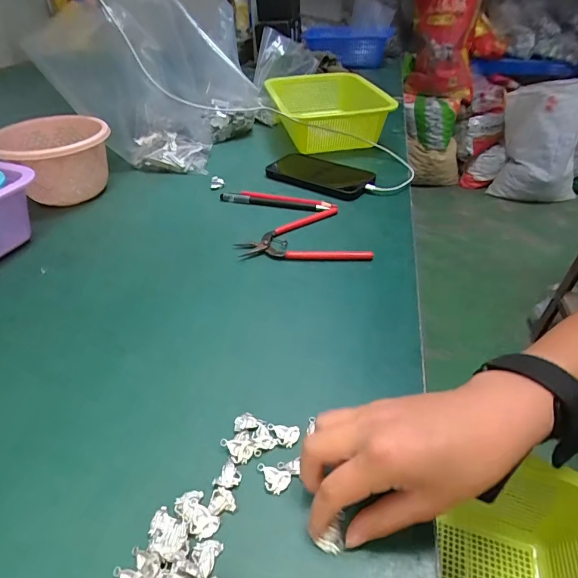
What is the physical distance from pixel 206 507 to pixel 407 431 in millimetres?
132

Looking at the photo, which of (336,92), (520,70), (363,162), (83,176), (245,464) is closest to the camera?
(245,464)

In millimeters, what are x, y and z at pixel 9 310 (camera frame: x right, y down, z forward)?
(-275, 21, 385)

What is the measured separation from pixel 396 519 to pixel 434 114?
2.23 m

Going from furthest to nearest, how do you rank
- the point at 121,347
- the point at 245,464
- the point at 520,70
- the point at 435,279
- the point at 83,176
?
the point at 520,70
the point at 435,279
the point at 83,176
the point at 121,347
the point at 245,464

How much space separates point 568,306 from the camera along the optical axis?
124.3 centimetres

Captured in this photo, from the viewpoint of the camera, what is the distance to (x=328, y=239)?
46.4 centimetres

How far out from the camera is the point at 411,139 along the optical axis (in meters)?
2.23

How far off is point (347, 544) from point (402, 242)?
0.34 m

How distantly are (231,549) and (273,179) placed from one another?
50.5 cm

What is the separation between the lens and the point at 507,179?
222.6 cm

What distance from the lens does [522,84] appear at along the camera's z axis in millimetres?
2280

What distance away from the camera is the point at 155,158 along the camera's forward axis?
2.079 feet

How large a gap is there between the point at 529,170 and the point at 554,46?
68.5 centimetres

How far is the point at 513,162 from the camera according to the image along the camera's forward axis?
217.6cm

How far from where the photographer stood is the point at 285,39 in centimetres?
79.2

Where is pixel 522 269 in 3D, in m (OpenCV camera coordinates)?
(1.000, -0.085, 1.670)

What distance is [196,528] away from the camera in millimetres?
230

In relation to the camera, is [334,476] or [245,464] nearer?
[334,476]

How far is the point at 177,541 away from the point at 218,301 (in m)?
0.25

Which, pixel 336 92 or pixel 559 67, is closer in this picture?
pixel 336 92

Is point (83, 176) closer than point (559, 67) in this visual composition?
Yes

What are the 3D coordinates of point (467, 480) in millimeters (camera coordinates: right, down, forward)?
(90, 97, 197)
